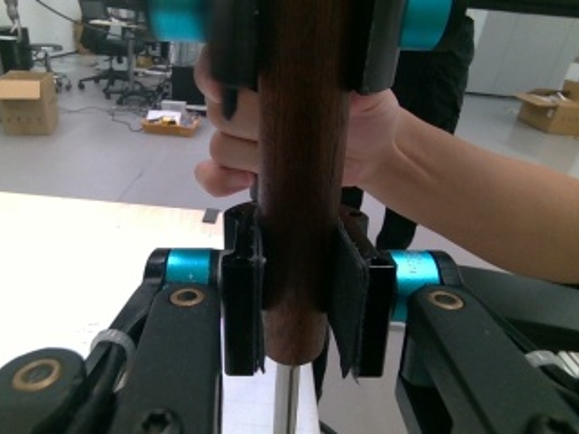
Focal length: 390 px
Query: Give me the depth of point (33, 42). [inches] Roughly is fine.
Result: ~120 inches.
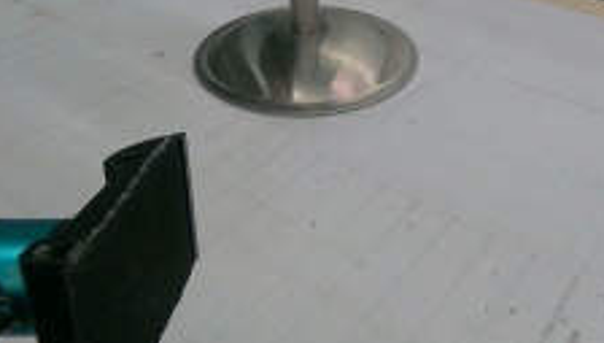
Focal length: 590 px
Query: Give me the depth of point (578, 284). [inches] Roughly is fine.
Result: ~9 inches.
